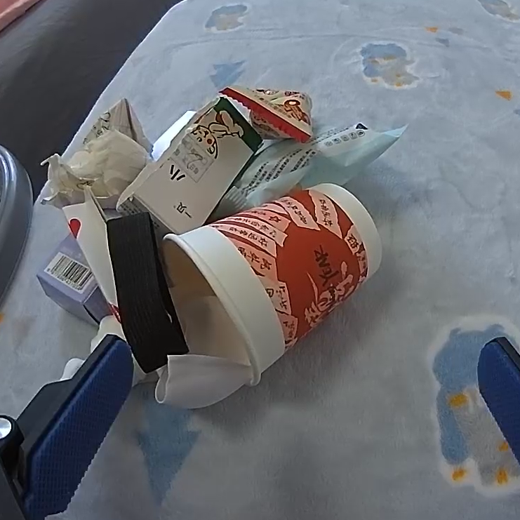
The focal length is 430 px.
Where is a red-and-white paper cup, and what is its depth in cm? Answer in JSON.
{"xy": [257, 276], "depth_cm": 15.5}
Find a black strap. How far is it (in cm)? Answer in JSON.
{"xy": [148, 314], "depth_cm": 14.7}
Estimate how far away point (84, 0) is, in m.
0.624
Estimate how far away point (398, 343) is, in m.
0.199
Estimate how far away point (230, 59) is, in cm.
38.9
